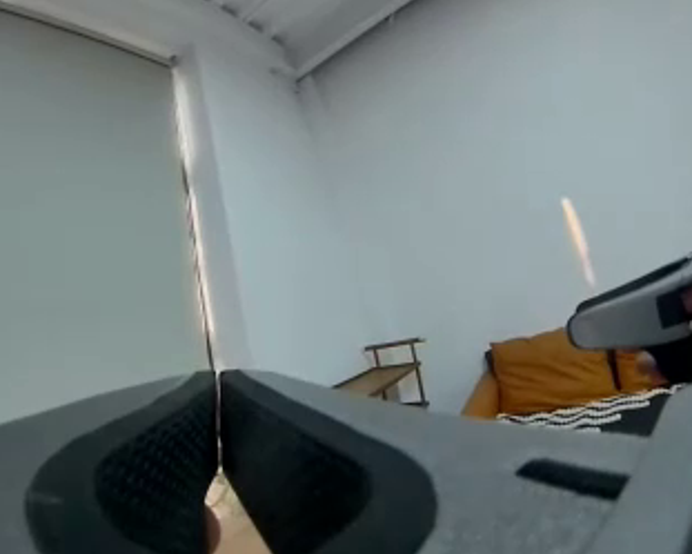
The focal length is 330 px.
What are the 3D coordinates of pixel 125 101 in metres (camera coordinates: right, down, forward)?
(-0.986, -0.825, 1.191)

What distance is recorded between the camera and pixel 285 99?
7.061ft

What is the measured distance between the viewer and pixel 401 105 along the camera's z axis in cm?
206.9

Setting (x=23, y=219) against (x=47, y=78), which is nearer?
(x=23, y=219)

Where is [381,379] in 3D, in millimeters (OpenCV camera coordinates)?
(186, 499, 1748)

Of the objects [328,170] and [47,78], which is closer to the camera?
[47,78]

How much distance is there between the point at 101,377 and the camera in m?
0.939

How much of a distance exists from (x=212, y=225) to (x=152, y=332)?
54.4 cm

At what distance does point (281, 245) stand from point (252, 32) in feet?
4.929

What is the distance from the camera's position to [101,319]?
971 mm

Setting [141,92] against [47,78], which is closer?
[47,78]

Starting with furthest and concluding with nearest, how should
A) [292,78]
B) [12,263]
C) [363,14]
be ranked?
[292,78], [363,14], [12,263]

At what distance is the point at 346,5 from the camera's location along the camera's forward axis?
6.416ft

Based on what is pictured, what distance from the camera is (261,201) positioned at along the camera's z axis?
160.7 centimetres

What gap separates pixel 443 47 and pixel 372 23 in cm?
50.8

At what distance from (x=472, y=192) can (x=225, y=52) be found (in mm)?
1677

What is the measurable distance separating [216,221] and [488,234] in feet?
4.730

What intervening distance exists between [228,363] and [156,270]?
19.80 inches

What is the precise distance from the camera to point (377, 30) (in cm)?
207.9

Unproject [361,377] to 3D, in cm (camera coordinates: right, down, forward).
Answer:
(9.7, 53.2, 189.2)

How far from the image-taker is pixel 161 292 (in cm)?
122.1

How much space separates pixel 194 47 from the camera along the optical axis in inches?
56.65

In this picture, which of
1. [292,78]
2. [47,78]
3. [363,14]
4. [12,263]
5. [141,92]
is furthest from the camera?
[292,78]
